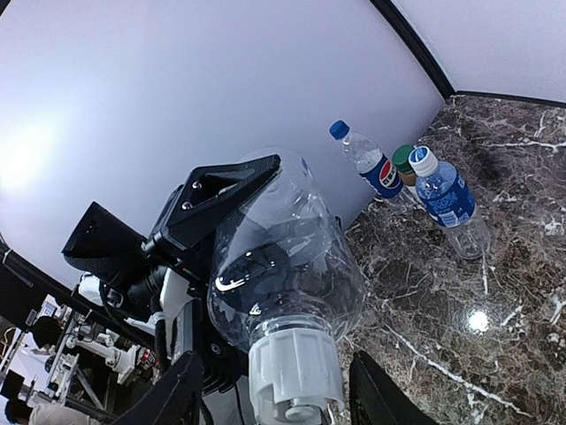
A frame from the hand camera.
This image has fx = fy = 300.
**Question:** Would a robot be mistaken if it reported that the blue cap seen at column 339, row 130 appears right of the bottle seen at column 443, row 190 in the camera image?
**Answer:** yes

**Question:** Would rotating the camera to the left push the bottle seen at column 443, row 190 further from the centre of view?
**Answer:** yes

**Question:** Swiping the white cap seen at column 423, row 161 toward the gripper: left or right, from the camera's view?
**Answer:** left

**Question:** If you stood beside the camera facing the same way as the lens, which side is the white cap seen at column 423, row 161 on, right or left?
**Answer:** right

